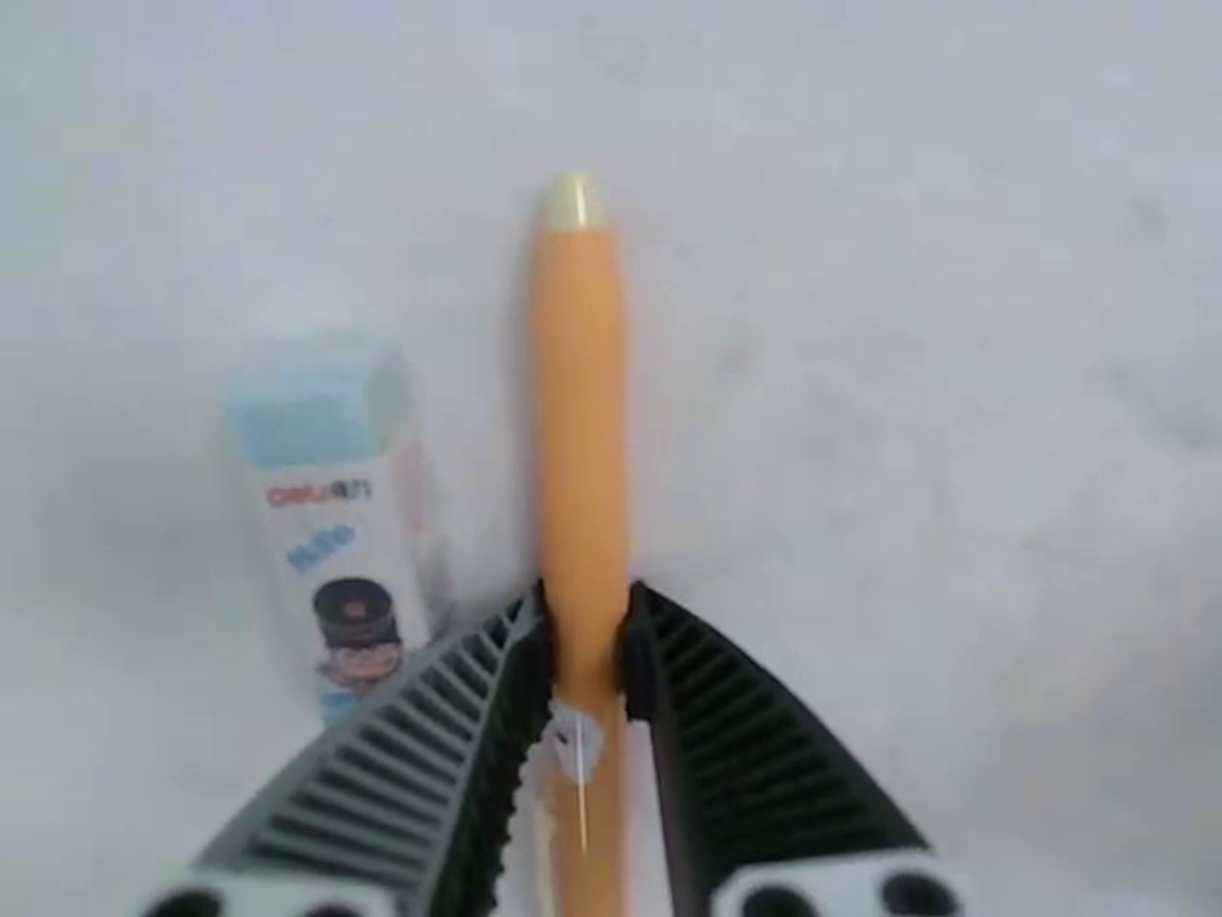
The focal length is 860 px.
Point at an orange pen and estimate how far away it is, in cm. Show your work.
Location: (579, 316)
Edges: (541, 546), (627, 546)
Size in pixels = 627 - 541 = 86 px
Real size ≈ 1.2 cm
Distance = focal length × real size / size in pixels = 860 × 1.2 / 86 = 12.0 cm
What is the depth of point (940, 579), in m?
0.134
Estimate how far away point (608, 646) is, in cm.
12.3
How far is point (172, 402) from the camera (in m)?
0.125
